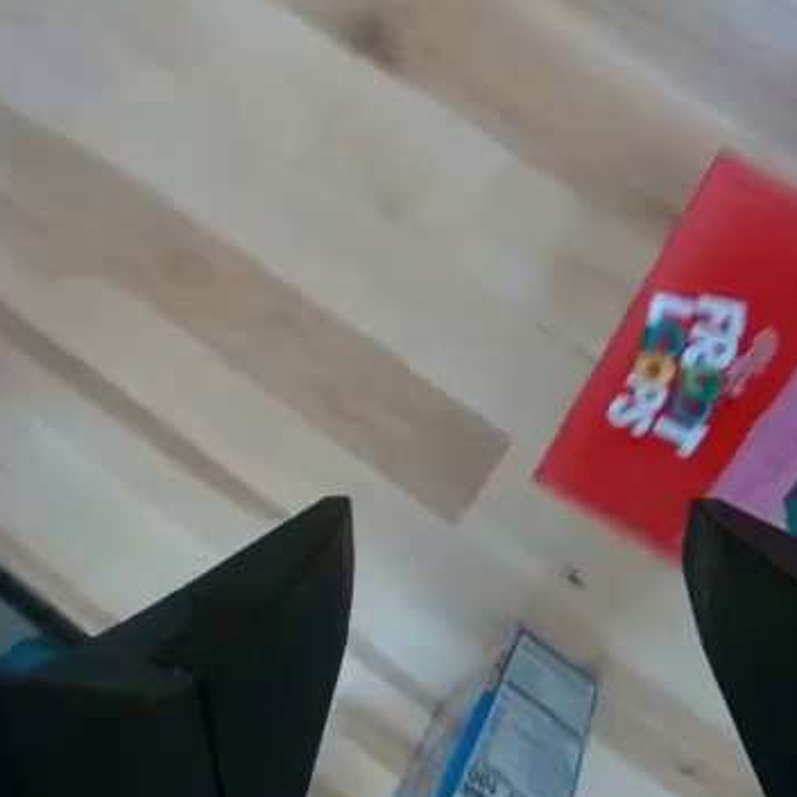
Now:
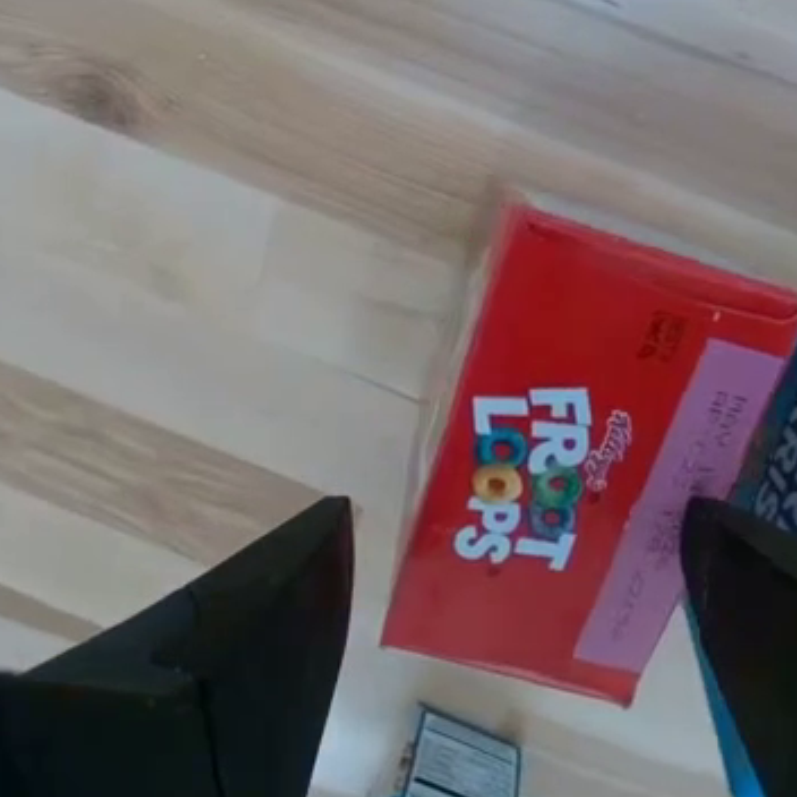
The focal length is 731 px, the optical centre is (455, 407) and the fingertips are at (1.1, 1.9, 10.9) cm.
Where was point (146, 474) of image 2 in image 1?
[330, 368]
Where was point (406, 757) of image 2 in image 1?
[499, 663]
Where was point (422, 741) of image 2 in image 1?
[515, 654]
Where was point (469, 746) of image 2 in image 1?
[555, 671]
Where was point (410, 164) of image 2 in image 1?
[635, 143]
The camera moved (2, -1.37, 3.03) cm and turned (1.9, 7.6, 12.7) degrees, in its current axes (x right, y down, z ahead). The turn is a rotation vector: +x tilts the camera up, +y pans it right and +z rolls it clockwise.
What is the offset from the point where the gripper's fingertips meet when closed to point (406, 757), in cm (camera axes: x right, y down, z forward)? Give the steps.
Same point in image 1: (499, 663)
Lens distortion: small
With the camera's turn undone = (499, 663) rotated by (-1.9, -7.6, -12.7) degrees = (461, 684)
Parallax in y = 684 - 757 = -73 px
Pixels from centre = 684 - 407 = 277 px
Depth = (focal length * move down - pixels from centre * move ahead) / parallax = (731 * (-1.37) - 277 * 3.03) / (-73) = (-1001.47 - 839.31) / (-73) = -1840.78 / (-73) = 25.2 cm
Right of the camera = (x - centre x) * depth / focal length = (406 - 455) * 25.2 / 731 = -1.7 cm
Down from the camera = (y - centre y) * depth / focal length = (757 - 407) * 25.2 / 731 = 12.1 cm
Offset = (right, down, depth) - fingertips = (-1.7, 12.1, 25.2) - (1.1, 1.9, 10.9) = (-2.8, 10.2, 14.3) cm
Is that point where the fingertips would close? no
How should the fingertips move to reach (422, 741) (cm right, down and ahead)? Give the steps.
Same point in image 1: (515, 654)
Lens distortion: small
With the camera's turn undone = (515, 654) rotated by (-1.9, -7.6, -12.7) degrees = (475, 671)
Parallax in y = 671 - 741 = -70 px
Pixels from centre = 671 - 407 = 264 px
Depth = (focal length * move down - pixels from centre * move ahead) / parallax = (731 * (-1.37) - 264 * 3.03) / (-70) = (-1001.47 - 799.92) / (-70) = -1801.39 / (-70) = 25.7 cm
Right of the camera = (x - centre x) * depth / focal length = (422 - 455) * 25.7 / 731 = -1.2 cm
Down from the camera = (y - centre y) * depth / focal length = (741 - 407) * 25.7 / 731 = 11.7 cm
Offset = (right, down, depth) - fingertips = (-1.2, 11.7, 25.7) - (1.1, 1.9, 10.9) = (-2.3, 9.8, 14.8) cm
Is that point where the fingertips would close? no
